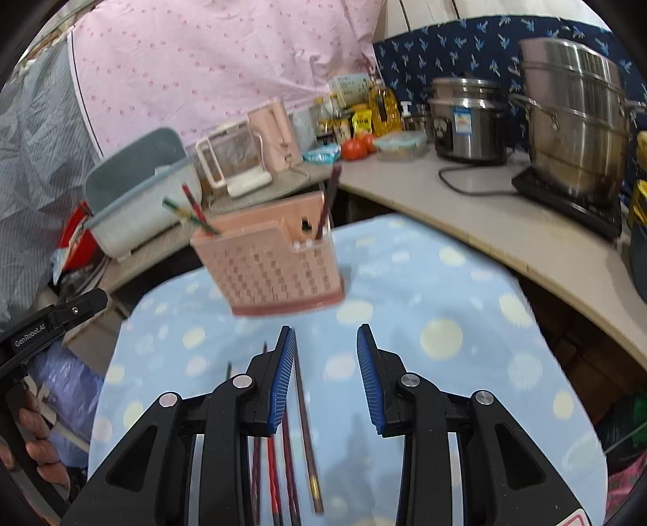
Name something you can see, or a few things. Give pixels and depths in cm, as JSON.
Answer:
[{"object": "pink perforated utensil holder", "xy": [271, 267], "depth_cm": 31.7}, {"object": "brown chopstick", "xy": [305, 429], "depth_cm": 22.1}]

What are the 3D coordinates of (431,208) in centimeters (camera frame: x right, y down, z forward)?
(20.5, -12.4, 44.5)

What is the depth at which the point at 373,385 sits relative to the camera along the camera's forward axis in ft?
0.27

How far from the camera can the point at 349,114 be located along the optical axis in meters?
0.90

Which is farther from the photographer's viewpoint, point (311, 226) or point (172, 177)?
point (172, 177)

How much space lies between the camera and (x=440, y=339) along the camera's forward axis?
0.870 feet

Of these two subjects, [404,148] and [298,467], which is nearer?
[298,467]

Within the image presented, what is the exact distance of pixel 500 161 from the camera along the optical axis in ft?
1.79

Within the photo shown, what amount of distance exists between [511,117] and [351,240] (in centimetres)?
77.5

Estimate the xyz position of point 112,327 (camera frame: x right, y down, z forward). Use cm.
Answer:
(-69.9, 18.1, 58.8)

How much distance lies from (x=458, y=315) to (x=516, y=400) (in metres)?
0.13

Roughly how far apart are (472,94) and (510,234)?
0.43 metres

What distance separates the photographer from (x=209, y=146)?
633 mm

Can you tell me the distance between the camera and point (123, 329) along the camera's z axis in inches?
16.26

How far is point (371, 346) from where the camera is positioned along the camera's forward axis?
98 mm

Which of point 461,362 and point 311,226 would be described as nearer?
point 461,362

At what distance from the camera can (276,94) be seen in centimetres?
81.1

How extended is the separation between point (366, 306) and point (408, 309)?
58 millimetres
